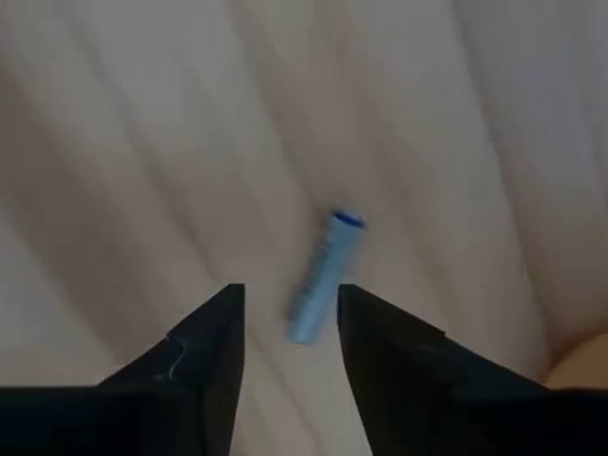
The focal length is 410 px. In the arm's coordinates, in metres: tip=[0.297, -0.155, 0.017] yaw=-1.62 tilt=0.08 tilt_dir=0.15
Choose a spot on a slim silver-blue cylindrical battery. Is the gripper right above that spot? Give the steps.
Slim silver-blue cylindrical battery: at (312, 308)
Where the gripper would land: (283, 265)
Gap right in the picture ≈ 0.011 m
Gap up in the picture ≈ -0.015 m
Picture right, in the arm's axes = (cos(yaw), sin(yaw)) = (cos(-1.62), sin(-1.62)) = (-0.049, -0.999)
Picture up, in the arm's axes = (-sin(yaw), cos(yaw)) = (0.999, -0.049)
Move = gap right × picture right + gap up × picture up = 0.011 × (-0.049, -0.999) + (-0.015) × (0.999, -0.049) = (-0.016, -0.010) m
Goal = tip + move = (0.297, -0.155) + (-0.016, -0.010) = (0.281, -0.165) m
Length of the move = √((-0.016)² + (-0.010)²) = 0.019 m
Lined up (within 0.02 m)? 0.019 < 0.02, so yes
